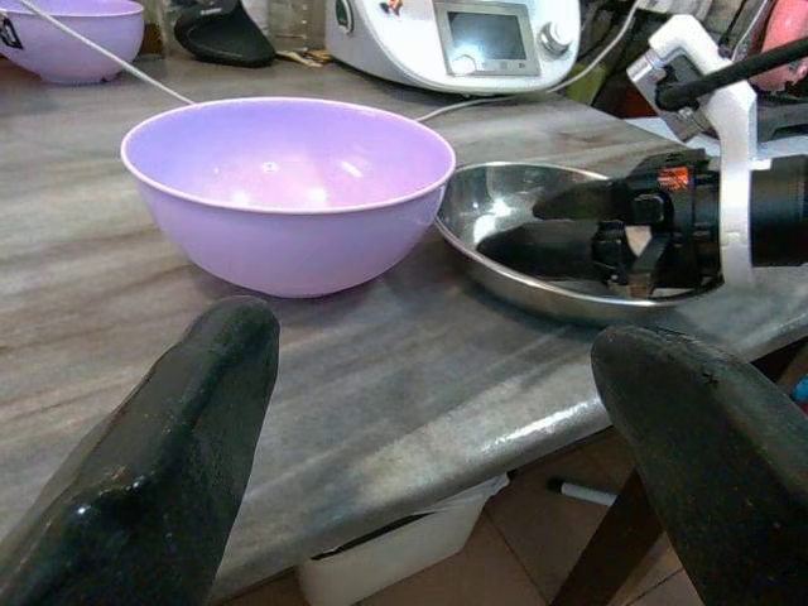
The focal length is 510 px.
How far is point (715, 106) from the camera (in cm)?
20.2
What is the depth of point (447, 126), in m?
0.503
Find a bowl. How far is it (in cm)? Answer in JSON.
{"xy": [288, 191], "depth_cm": 29.0}
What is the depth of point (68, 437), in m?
0.169
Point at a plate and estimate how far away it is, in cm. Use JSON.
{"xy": [506, 196], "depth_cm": 32.3}
